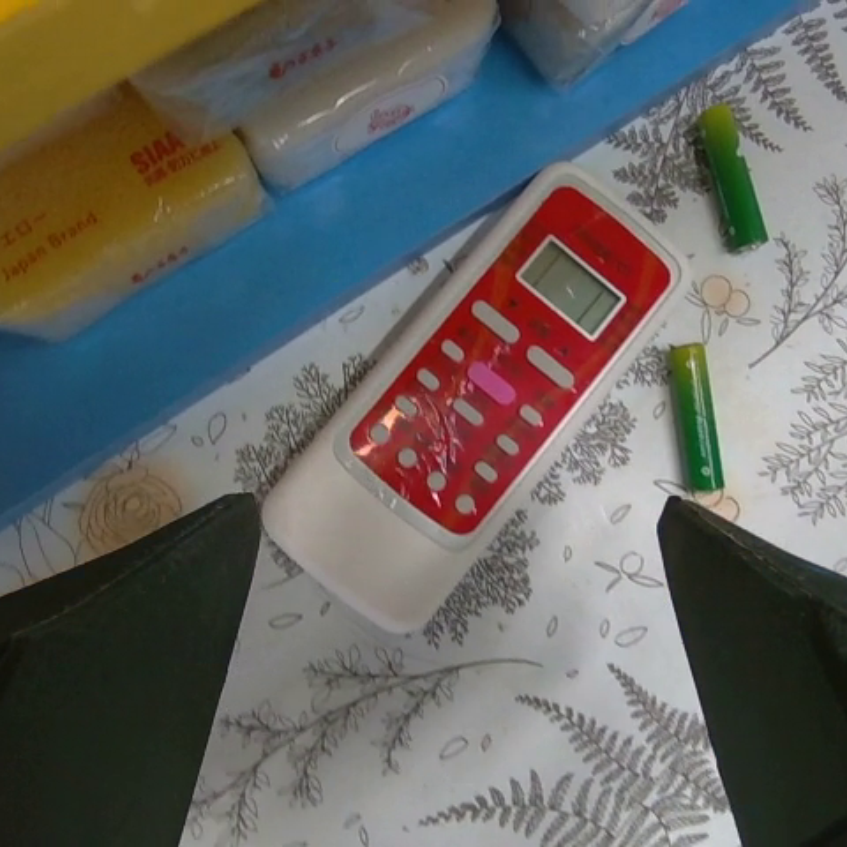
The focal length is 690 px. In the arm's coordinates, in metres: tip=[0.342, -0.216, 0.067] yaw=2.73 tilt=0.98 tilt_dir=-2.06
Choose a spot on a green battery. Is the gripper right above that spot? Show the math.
Green battery: pixel (745, 221)
Spot straight below the gripper: (447, 511)
Offset right in the picture: about 0.087 m
Offset up in the picture: about 0.085 m
Picture right, in the arm's axes = (cos(yaw), sin(yaw)) = (cos(2.73), sin(2.73)) = (-0.916, 0.400)
Picture up, in the arm's axes = (-sin(yaw), cos(yaw)) = (-0.400, -0.916)
Move = offset right * picture right + offset up * picture up = 0.087 * (-0.916, 0.400) + 0.085 * (-0.400, -0.916) = (-0.114, -0.043) m
New position = tip + move = (0.342, -0.216) + (-0.114, -0.043) = (0.228, -0.259) m
Distance to move = sqrt((-0.114)^2 + (-0.043)^2) = 0.122 m
Lined up (within 0.02 m)? 0.122 >= 0.02, so no
